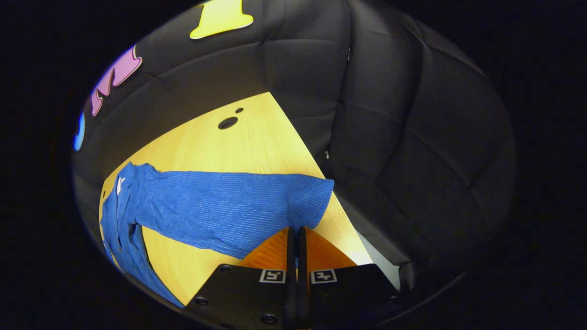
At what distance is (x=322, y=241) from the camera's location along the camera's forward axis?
104 mm

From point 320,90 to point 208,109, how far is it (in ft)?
1.34

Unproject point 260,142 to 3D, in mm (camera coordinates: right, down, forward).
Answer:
(-61, -48, 270)

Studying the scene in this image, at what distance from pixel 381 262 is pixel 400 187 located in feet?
2.13

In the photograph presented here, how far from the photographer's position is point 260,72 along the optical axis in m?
0.37

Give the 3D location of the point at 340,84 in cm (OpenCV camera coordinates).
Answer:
(17.9, -35.2, 48.0)

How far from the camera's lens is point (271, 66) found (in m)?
0.37

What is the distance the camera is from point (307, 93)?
1.600 feet

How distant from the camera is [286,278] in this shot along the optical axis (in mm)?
58

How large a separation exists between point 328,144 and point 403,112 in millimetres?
434

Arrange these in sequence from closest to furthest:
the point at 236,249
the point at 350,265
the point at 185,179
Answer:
the point at 350,265 < the point at 236,249 < the point at 185,179

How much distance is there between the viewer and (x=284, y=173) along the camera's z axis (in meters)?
0.21

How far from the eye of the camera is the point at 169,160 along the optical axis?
288 mm

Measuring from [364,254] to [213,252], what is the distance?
0.18m

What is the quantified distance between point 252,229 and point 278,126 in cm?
22.6

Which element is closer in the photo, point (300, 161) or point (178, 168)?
point (300, 161)

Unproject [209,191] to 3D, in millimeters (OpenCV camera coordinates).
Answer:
(-127, 45, 197)

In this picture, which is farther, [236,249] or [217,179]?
[217,179]

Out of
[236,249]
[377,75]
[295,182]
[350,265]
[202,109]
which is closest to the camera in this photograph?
[350,265]

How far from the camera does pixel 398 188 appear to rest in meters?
0.50

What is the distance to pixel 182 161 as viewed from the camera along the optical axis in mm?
272

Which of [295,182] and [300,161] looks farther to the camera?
[300,161]

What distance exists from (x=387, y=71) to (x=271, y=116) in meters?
0.40
